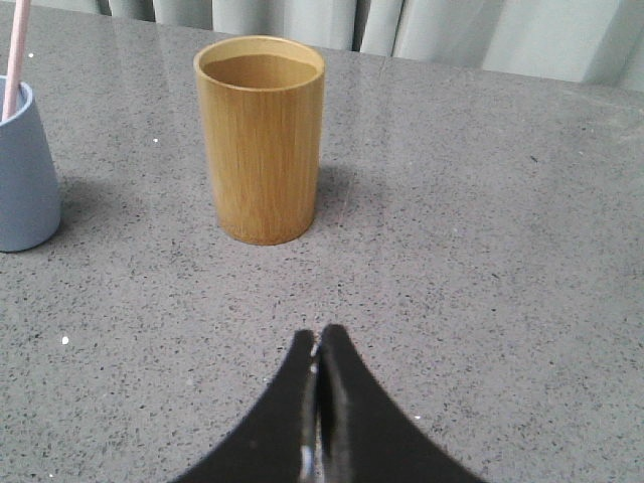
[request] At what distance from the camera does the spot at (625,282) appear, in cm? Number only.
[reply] 37.2
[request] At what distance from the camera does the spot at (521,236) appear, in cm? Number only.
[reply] 40.2
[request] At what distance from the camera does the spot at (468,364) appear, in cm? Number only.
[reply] 31.1
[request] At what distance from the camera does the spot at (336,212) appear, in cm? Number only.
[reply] 41.0
